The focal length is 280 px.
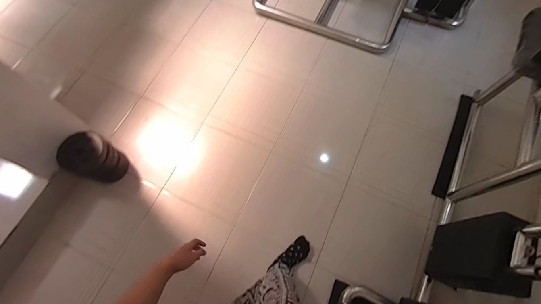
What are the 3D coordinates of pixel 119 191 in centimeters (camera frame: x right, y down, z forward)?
(-71.2, 18.5, 133.4)

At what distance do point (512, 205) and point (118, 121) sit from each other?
76.91 inches

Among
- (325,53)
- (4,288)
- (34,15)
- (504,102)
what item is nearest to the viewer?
(4,288)

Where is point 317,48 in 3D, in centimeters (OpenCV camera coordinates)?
(27.6, -61.2, 167.4)

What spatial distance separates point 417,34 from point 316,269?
1454mm

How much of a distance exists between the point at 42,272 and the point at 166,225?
51.4cm

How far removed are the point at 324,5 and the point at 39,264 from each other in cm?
196.8

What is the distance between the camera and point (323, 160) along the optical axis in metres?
1.377

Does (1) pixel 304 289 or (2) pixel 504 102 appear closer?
(1) pixel 304 289

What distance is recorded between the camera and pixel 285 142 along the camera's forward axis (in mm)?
1424

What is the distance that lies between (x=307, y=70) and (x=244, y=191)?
785 mm

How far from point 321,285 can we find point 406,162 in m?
0.708

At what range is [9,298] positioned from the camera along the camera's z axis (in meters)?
1.117

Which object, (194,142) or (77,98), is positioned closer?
(194,142)

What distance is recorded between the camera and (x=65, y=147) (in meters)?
1.209

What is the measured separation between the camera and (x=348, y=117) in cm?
149.0

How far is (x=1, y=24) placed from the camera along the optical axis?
1.769 m

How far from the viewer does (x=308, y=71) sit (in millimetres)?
1622

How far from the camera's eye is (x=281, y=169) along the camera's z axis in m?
1.372

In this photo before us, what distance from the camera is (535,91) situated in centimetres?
99.9

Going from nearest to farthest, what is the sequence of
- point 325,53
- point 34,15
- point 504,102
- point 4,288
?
point 4,288, point 504,102, point 325,53, point 34,15

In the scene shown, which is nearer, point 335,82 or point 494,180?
point 494,180

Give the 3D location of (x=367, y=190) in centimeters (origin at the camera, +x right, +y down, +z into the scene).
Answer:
(45.6, 18.3, 132.8)
